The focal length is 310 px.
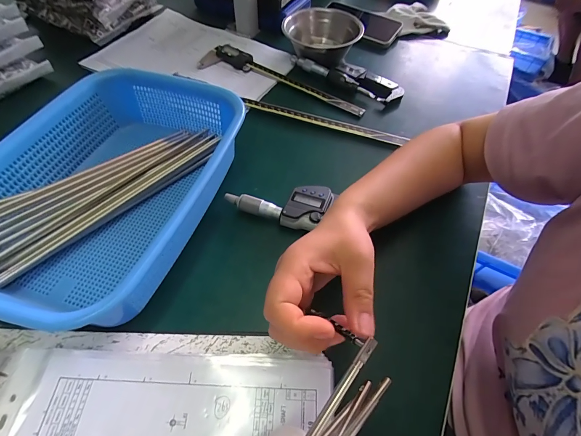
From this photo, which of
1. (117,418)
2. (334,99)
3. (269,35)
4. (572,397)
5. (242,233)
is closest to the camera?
(572,397)

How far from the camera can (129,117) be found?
0.409 m

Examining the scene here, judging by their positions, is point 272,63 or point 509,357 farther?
point 272,63

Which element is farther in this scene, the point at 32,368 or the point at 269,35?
the point at 269,35

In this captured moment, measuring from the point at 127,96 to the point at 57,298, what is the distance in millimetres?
247

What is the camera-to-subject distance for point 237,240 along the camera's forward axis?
33.7 centimetres

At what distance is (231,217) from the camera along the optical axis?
353mm

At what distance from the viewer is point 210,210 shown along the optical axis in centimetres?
35.4

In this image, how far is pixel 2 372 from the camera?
254 mm

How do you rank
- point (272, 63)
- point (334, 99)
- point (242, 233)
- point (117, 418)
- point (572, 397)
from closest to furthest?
point (572, 397) → point (117, 418) → point (242, 233) → point (334, 99) → point (272, 63)

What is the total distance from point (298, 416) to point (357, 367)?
3.43 inches

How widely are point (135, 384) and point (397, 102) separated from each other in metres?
0.457

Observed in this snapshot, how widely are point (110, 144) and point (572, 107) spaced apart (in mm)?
486

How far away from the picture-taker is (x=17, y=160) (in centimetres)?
36.0

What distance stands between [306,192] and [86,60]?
42.8cm

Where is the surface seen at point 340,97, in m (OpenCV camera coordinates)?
(0.075, -0.179, 0.462)

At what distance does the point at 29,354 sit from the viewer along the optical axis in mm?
236

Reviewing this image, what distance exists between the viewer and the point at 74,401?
225 mm

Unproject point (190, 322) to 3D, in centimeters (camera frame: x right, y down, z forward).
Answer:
(-9.0, 9.4, 28.2)

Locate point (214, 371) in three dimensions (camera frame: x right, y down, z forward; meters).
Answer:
(-0.058, 0.117, 0.239)

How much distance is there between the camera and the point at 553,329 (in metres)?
0.207

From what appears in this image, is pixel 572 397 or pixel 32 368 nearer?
pixel 572 397

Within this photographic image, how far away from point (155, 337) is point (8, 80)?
0.431m
